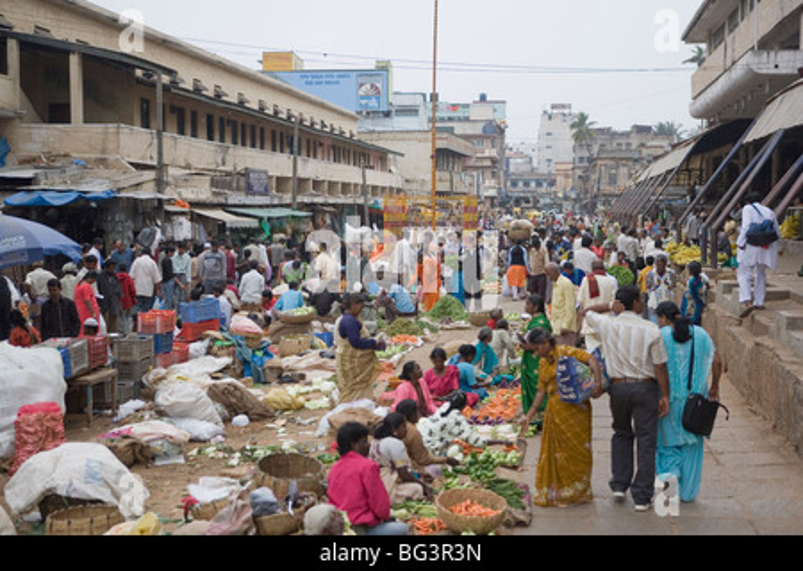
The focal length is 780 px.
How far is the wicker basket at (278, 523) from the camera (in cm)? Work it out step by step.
Endpoints: (254, 525), (302, 522)
Physical size ≈ 33.5 cm
Size in the image = sqrt((302 - 254)^2 + (525 - 522)^2) = 48 px
Distance from the camera = focal length * physical size / size in the image = 780 * 33.5 / 48 = 544.4 cm
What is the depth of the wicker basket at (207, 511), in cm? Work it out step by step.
Endpoints: (191, 509), (228, 503)
Physical size ≈ 29.6 cm
Size in the image = sqrt((228 - 191)^2 + (509 - 503)^2) = 37 px
Distance from the camera = focal length * physical size / size in the image = 780 * 29.6 / 37 = 624.0 cm
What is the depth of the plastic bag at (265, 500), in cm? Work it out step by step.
Endpoints: (252, 514), (281, 506)
Physical size ≈ 21.7 cm
Size in the image = sqrt((281 - 252)^2 + (514 - 506)^2) = 30 px
Distance from the camera = focal length * physical size / size in the image = 780 * 21.7 / 30 = 564.2 cm
